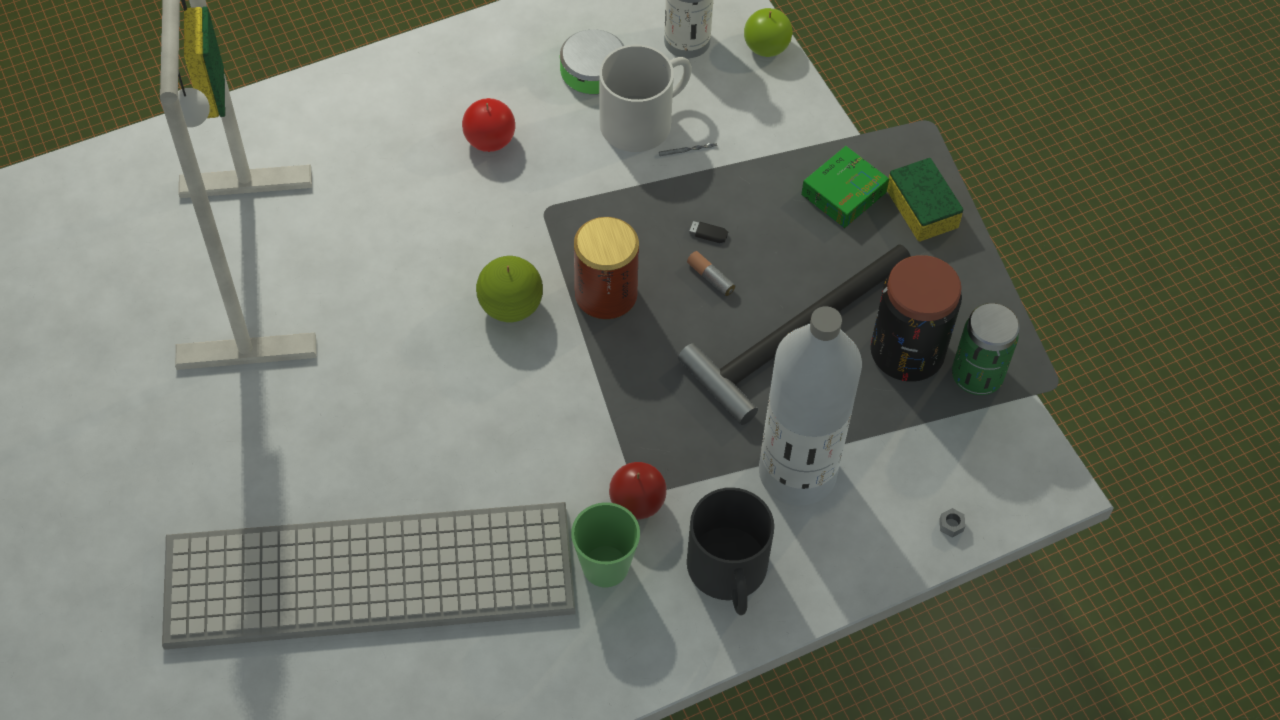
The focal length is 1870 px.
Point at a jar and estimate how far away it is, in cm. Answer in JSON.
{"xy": [916, 318], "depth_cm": 204.4}
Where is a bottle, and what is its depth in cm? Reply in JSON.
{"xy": [809, 410], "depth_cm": 189.1}
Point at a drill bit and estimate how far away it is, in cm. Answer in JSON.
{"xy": [685, 149], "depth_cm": 232.2}
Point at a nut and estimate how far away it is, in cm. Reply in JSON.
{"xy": [949, 528], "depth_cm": 204.1}
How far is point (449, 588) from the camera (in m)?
1.99
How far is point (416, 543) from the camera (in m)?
2.02
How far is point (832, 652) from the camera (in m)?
2.90
